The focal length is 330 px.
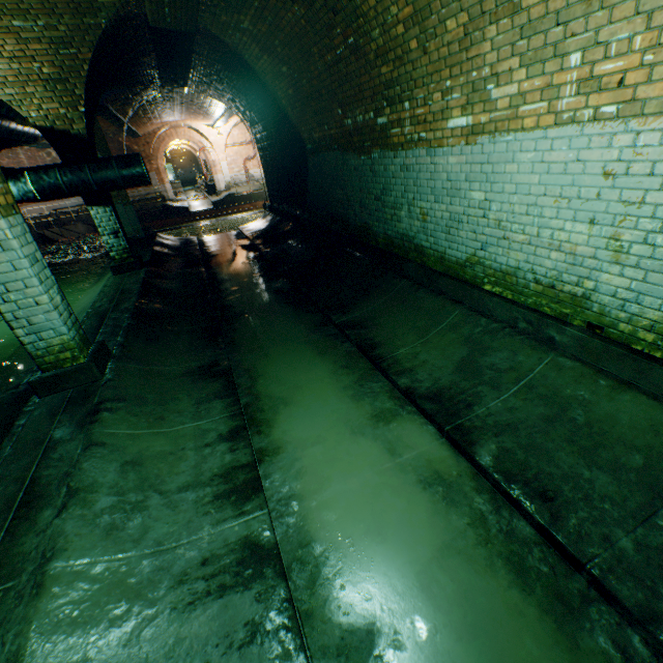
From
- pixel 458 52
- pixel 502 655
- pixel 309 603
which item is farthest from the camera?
pixel 458 52

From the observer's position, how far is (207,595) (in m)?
2.05

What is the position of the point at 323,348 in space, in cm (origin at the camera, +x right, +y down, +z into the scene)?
(-11, 24, 469)

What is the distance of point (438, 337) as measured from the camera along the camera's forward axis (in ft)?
13.5

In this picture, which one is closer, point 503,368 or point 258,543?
point 258,543

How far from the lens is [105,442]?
9.71 ft

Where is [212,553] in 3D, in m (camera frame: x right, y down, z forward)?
(-0.81, 1.52, 2.27)

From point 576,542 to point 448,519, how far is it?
2.51 feet

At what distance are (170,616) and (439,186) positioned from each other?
4790mm

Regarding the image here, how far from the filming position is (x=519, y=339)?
348 cm

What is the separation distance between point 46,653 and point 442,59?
5507 millimetres

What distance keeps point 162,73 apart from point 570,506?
12.2 m

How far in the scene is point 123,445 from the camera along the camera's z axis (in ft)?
9.86

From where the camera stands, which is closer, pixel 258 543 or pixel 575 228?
pixel 258 543

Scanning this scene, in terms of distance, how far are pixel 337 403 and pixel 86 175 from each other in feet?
22.5

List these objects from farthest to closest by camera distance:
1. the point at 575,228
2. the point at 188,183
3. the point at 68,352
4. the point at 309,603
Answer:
the point at 188,183, the point at 68,352, the point at 575,228, the point at 309,603

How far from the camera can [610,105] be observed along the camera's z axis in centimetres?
237

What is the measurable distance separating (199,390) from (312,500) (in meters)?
2.02

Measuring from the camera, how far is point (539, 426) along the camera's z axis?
2805 millimetres

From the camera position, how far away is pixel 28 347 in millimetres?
3473

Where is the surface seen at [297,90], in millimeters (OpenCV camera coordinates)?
(-701, -5018, 6906)

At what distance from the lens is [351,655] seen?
72.7 inches

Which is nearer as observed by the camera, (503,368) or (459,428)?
(459,428)
